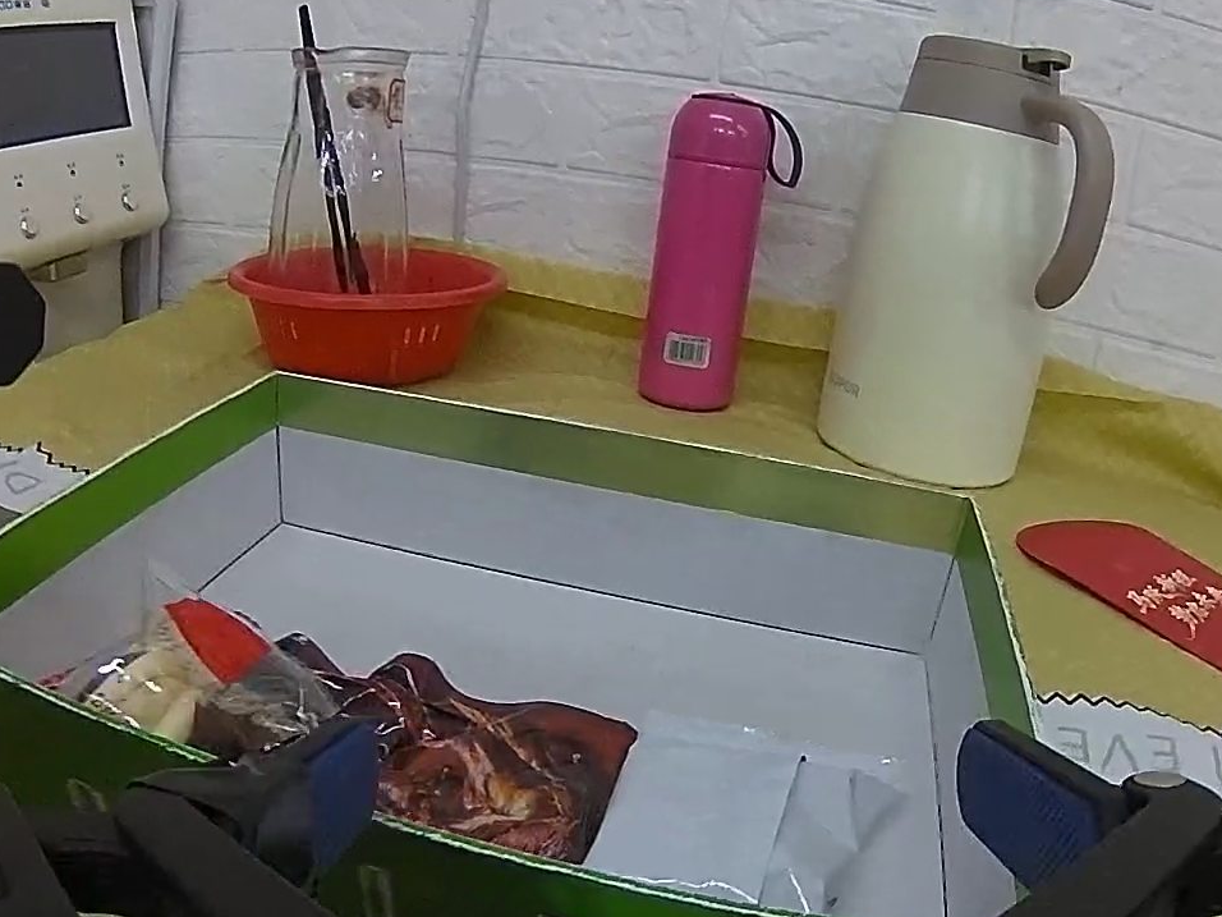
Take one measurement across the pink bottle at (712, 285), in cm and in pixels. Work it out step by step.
Real size: about 20.0 cm
Endpoints: (693, 410), (741, 97)
Size in the image = sqrt((741 - 693)^2 + (410 - 97)^2) = 317 px
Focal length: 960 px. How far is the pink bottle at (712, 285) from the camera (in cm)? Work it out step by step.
Distance from the camera = focal length * real size / size in the image = 960 * 20.0 / 317 = 60.6 cm
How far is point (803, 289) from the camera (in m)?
0.643
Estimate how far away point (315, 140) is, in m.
0.535
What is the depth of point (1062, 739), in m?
0.313
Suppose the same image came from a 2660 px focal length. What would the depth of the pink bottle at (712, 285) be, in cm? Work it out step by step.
Distance from the camera = focal length * real size / size in the image = 2660 * 20.0 / 317 = 167.8 cm
